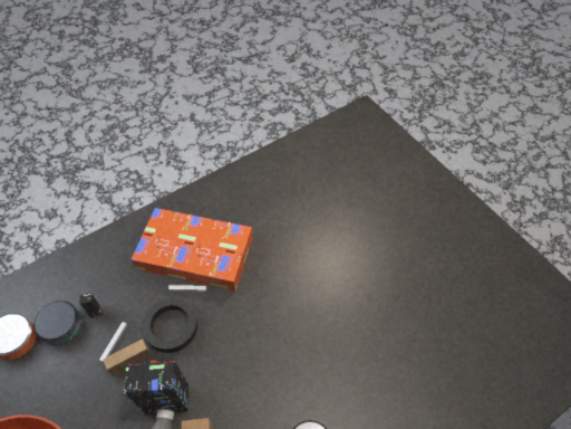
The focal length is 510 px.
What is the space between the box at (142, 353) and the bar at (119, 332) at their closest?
1.2 centimetres.
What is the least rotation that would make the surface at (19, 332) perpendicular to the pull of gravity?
0 deg.
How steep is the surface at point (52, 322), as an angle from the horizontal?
0 deg.
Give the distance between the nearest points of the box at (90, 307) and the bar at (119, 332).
5.0 centimetres.
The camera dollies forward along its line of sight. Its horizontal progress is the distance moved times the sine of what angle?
34 deg.
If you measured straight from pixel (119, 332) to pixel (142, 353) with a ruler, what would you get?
8.1 centimetres.
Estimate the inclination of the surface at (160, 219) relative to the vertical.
90 deg.
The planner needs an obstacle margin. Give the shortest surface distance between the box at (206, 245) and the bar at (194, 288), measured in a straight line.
0.8 centimetres.
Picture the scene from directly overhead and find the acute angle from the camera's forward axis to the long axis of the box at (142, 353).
60 deg.
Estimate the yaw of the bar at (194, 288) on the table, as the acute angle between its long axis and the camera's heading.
88 deg.
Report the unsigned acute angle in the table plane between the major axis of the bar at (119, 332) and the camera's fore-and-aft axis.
22 deg.
